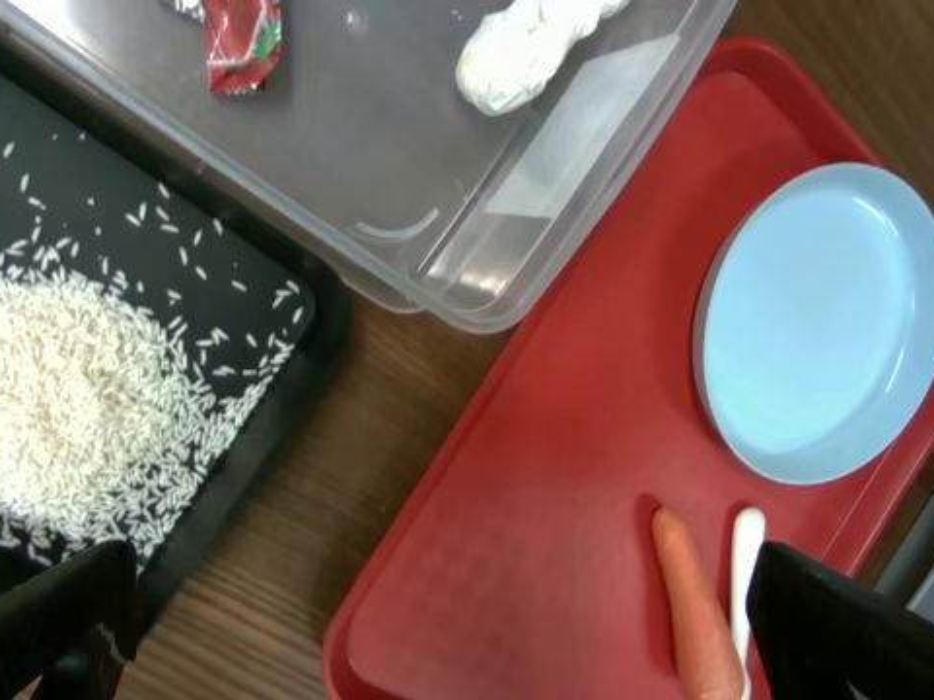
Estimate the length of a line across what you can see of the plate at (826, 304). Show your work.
Actual size ≈ 18.3 cm
Opposite edges: (729, 446), (921, 198)
Size in the image = √((921 - 729)² + (446 - 198)²) = 314 px
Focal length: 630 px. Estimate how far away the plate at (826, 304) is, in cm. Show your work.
Distance = focal length × actual size / size in the image = 630 × 18.3 / 314 = 36.7 cm
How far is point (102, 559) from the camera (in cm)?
8.7
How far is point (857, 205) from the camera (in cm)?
36.9
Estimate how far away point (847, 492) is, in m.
0.412
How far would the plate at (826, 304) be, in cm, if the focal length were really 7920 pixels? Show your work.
Distance = focal length × actual size / size in the image = 7920 × 18.3 / 314 = 461.6 cm
